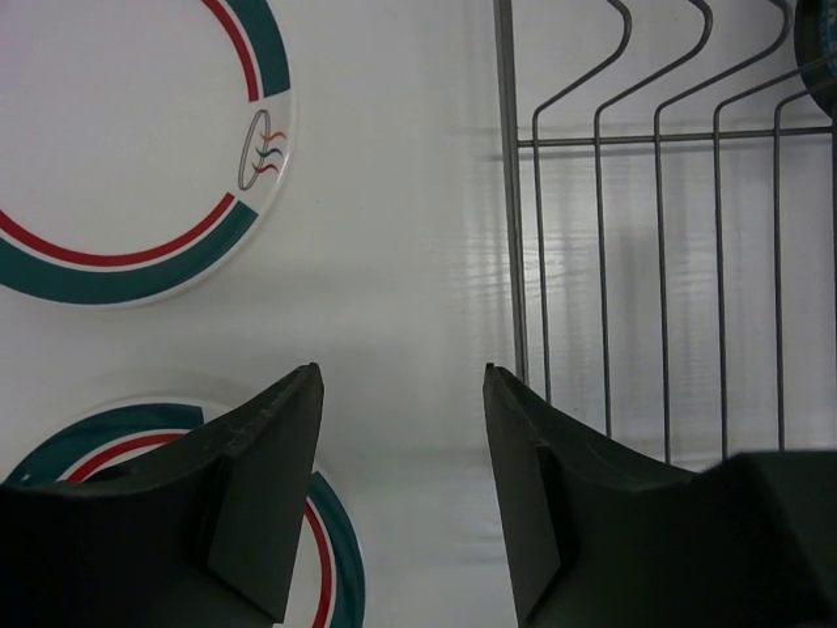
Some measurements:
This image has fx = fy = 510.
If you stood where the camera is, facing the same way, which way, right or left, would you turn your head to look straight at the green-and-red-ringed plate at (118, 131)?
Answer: left
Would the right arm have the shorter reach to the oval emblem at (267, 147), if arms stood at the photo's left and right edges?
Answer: no
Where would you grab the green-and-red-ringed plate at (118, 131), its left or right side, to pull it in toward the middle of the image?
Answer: right
